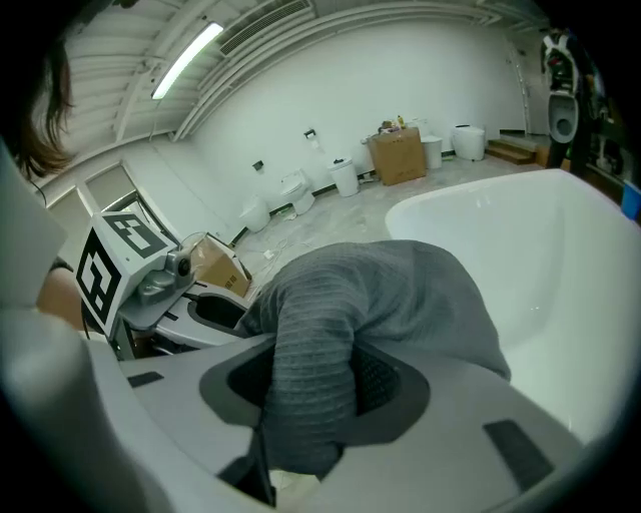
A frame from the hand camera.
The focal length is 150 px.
**distance camera the spot at [327, 180]**
2.52 m.

**quick q: the spot at [270, 203] under 1.9 m from the cam? Answer yes or no.**
No.

**What depth does the camera see the spot at [272, 197] at?**
2.86 m.

